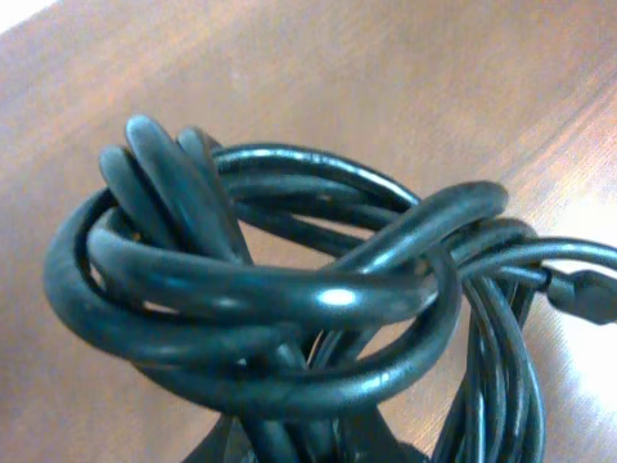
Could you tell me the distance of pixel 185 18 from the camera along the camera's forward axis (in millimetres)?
377

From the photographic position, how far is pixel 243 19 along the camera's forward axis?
0.376 m

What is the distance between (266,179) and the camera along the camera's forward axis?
0.337 ft

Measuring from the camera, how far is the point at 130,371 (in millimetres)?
278

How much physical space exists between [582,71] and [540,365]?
0.252 meters

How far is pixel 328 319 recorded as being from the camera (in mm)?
61

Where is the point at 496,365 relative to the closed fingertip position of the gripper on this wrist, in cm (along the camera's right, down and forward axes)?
(5.6, 0.6, 2.8)

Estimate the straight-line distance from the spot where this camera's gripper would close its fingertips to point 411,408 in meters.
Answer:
0.200

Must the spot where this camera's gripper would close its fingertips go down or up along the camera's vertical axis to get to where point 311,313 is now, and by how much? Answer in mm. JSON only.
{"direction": "up", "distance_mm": 22}

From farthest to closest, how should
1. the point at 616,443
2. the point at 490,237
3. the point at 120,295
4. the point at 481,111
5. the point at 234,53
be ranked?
the point at 234,53
the point at 481,111
the point at 616,443
the point at 490,237
the point at 120,295

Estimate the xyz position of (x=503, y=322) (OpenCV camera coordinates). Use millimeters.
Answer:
(57, 26, 121)

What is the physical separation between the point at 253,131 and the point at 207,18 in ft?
0.421

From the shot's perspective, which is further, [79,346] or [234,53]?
[234,53]

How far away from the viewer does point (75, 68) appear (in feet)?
1.185

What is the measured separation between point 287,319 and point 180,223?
2.6 cm

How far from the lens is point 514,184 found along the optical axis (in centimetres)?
31.7

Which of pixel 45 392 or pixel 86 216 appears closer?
pixel 86 216

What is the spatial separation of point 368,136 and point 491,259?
24.2 cm

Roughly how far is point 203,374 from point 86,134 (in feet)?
1.109

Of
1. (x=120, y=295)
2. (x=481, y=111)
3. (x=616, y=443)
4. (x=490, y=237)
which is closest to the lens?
(x=120, y=295)

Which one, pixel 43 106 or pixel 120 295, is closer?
pixel 120 295

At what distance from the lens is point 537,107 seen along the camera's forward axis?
1.113 ft

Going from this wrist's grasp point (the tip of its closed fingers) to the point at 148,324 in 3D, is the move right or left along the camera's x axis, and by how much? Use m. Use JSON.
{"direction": "left", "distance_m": 0.023}

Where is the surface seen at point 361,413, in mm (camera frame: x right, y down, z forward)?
(8, 29, 65)

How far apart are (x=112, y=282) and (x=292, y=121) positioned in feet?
0.964

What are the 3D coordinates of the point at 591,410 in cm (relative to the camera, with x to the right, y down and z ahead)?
(18.2, 11.5, 26.4)

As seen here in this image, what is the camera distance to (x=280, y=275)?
0.061 metres
